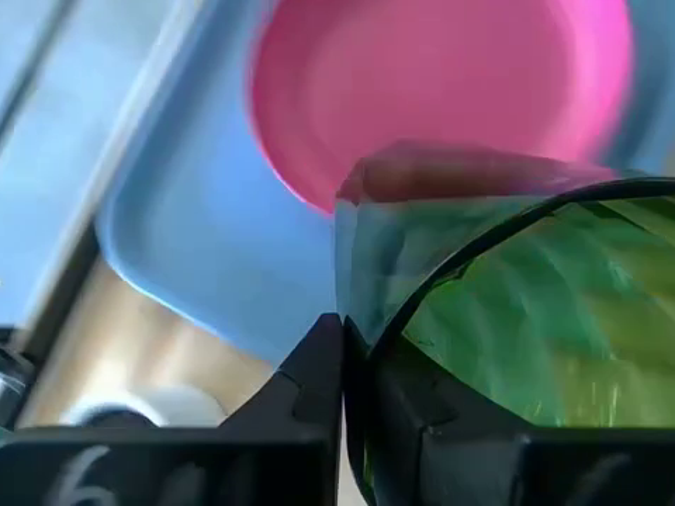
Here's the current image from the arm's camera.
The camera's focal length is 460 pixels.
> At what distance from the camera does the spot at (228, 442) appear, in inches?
~1.3 in
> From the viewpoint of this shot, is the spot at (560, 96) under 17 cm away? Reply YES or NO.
NO
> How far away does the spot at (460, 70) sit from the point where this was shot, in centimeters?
~33.2 cm
